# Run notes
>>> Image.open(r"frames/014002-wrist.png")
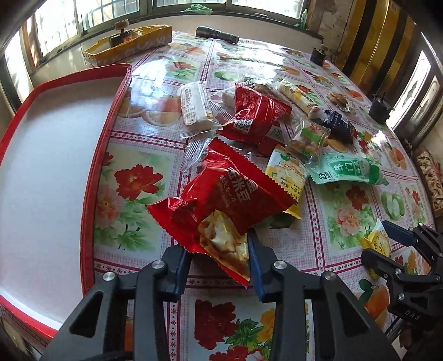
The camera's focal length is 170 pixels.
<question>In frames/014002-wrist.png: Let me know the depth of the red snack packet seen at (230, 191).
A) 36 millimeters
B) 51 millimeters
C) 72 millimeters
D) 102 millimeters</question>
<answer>D) 102 millimeters</answer>
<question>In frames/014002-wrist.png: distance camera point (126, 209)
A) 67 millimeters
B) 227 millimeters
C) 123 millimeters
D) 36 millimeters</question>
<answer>C) 123 millimeters</answer>
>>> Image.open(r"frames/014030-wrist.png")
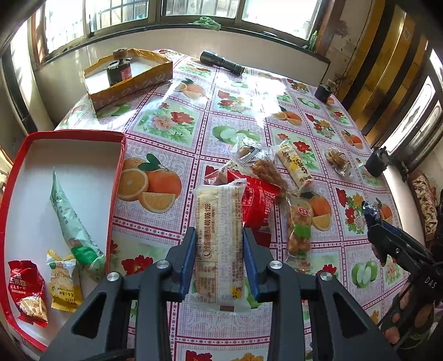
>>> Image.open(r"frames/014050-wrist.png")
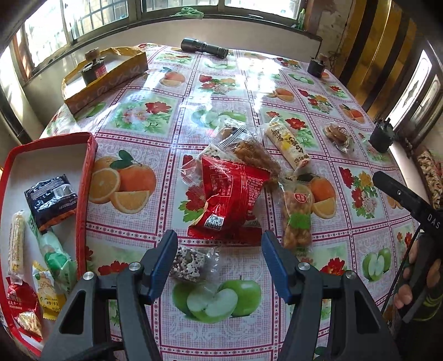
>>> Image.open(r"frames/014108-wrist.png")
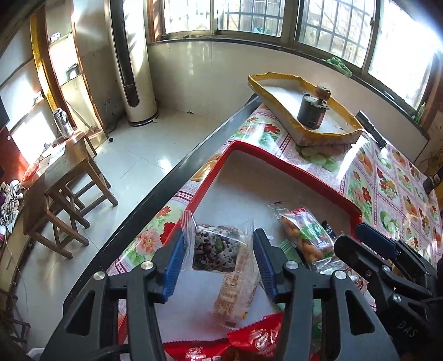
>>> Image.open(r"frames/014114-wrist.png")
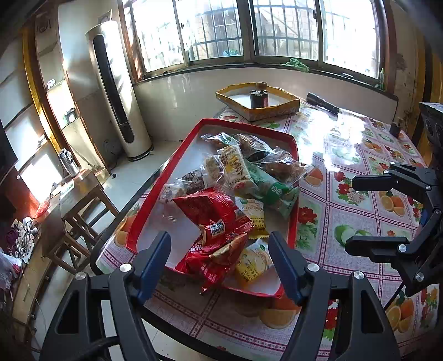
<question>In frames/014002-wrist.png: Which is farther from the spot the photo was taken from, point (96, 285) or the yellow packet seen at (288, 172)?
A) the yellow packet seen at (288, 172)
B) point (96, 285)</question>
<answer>A) the yellow packet seen at (288, 172)</answer>
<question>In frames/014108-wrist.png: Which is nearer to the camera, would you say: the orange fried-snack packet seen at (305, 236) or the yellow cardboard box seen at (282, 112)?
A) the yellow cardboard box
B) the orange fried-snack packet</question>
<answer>B) the orange fried-snack packet</answer>
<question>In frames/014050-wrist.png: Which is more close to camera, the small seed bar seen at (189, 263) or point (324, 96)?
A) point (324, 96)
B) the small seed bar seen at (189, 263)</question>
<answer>B) the small seed bar seen at (189, 263)</answer>
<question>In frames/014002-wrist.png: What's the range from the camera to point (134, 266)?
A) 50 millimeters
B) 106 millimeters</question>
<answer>B) 106 millimeters</answer>
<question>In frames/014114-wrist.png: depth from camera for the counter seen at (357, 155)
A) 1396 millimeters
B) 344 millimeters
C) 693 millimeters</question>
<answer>B) 344 millimeters</answer>
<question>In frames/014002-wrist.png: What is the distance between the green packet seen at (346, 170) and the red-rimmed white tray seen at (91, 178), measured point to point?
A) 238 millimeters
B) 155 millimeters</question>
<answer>A) 238 millimeters</answer>
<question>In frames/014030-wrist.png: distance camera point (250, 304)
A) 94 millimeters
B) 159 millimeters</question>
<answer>B) 159 millimeters</answer>
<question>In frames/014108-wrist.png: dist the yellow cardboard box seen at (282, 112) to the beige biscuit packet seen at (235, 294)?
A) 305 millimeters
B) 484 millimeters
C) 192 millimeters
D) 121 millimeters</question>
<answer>A) 305 millimeters</answer>
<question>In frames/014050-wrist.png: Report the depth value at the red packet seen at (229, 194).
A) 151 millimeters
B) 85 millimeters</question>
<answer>A) 151 millimeters</answer>
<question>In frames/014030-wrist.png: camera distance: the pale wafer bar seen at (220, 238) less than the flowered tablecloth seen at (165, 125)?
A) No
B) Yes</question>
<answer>B) Yes</answer>
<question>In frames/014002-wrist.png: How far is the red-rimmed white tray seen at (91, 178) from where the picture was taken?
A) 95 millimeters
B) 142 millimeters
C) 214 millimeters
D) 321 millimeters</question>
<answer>A) 95 millimeters</answer>
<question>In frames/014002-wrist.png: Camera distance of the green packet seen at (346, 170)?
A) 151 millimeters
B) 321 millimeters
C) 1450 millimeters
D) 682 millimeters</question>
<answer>A) 151 millimeters</answer>
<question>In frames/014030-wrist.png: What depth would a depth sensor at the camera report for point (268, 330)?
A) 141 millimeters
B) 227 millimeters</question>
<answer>A) 141 millimeters</answer>
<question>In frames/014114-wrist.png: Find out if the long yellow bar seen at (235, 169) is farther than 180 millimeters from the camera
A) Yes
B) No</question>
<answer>A) Yes</answer>
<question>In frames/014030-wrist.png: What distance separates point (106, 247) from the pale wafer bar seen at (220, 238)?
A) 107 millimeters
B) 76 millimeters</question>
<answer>A) 107 millimeters</answer>
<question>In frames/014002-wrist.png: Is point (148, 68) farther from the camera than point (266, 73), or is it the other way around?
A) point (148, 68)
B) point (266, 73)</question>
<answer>B) point (266, 73)</answer>
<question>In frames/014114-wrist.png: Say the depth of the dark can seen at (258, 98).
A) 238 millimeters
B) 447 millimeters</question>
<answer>B) 447 millimeters</answer>
